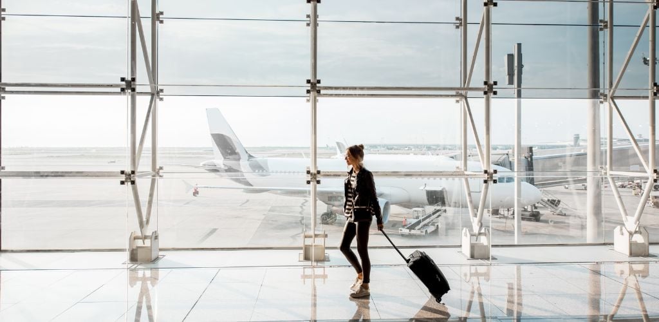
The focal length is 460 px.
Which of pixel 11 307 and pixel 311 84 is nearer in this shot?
pixel 11 307

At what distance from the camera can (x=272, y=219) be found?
21.8 ft

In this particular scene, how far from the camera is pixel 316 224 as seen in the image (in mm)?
5008

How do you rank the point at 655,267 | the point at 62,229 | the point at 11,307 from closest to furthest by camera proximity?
the point at 11,307, the point at 655,267, the point at 62,229

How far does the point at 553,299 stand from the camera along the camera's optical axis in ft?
11.9

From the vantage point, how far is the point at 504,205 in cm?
711

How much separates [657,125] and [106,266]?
669 cm

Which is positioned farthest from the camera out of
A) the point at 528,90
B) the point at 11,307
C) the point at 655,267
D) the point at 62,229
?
the point at 62,229

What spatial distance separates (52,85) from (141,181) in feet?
4.32

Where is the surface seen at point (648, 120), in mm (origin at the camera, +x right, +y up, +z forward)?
(3795, 479, 5527)

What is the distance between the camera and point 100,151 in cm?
565

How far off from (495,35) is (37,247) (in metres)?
6.28

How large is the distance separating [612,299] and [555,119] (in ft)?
11.3

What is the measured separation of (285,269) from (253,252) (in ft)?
2.73

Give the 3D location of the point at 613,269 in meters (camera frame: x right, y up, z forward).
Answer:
(2.82, -1.08, 4.62)

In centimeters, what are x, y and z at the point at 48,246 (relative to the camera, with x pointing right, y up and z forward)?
(-345, -105, 570)

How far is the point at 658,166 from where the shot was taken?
6.10 meters

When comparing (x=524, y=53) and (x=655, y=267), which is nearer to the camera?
(x=655, y=267)

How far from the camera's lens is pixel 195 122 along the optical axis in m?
5.83

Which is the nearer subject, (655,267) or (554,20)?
(655,267)

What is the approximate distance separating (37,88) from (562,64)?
6623mm

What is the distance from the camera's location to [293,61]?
581 centimetres

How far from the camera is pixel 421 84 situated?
5812mm
